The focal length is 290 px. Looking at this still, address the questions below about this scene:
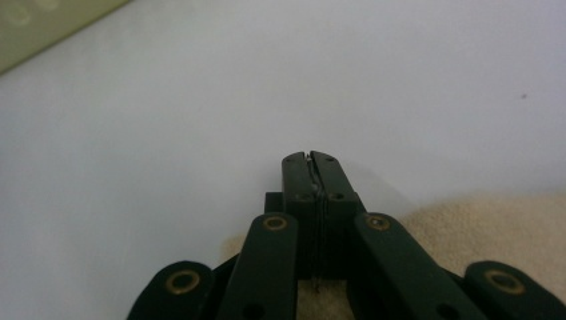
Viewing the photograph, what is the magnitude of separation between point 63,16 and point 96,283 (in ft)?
0.46

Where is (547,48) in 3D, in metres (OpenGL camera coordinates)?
(0.135, 0.057, -0.147)

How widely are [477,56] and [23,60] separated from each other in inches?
9.44

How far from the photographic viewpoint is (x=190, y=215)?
0.391ft

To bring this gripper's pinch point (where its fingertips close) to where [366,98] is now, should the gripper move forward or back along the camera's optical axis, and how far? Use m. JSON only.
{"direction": "forward", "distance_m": 0.027}

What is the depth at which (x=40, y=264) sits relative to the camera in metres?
0.11

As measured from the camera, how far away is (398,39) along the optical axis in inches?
6.07

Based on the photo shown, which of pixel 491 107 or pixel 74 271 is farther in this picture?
pixel 491 107

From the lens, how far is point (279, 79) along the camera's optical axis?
14.6 centimetres

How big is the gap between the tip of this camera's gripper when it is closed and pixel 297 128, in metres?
0.03

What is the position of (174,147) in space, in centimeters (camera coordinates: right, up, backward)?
(-4.9, 0.6, -13.2)

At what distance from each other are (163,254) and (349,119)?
98 millimetres

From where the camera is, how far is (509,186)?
0.389 feet

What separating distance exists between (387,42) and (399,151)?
0.07 meters

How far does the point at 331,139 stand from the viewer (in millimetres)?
131

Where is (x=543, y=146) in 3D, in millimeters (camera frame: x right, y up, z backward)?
(114, 6, -125)

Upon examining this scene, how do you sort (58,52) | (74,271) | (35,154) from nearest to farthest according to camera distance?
(74,271) < (35,154) < (58,52)

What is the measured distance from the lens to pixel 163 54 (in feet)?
0.51

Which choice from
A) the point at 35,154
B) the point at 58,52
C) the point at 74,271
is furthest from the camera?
the point at 58,52

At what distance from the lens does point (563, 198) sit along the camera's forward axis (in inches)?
4.40

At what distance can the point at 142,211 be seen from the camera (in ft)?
0.40

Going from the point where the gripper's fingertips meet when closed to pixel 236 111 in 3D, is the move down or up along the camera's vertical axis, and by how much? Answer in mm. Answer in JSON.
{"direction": "up", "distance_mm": 30}

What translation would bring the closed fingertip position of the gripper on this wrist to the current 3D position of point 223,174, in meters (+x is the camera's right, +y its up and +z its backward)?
(-0.034, 0.000, -0.013)

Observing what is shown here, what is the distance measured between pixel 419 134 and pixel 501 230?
0.159 feet

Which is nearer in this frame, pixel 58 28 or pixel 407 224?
pixel 407 224

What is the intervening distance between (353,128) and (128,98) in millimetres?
111
